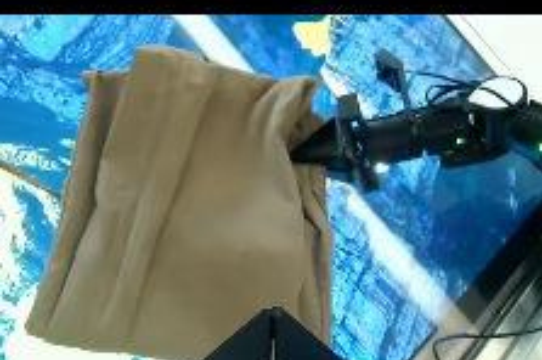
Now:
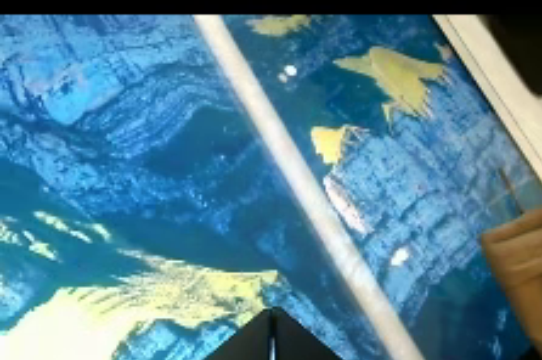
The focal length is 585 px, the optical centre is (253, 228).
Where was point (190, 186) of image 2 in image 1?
hidden
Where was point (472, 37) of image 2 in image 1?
out of view
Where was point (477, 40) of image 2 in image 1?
out of view
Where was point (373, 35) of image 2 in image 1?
out of view
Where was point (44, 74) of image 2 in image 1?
out of view
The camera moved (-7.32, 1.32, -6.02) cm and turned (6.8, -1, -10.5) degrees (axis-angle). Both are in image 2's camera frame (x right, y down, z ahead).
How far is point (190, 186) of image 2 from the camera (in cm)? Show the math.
In image 1: hidden, so can't triangulate
Depth ≈ 71.6 cm
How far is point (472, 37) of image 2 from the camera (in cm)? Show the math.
In image 1: out of view, so can't triangulate
Depth ≈ 113.6 cm
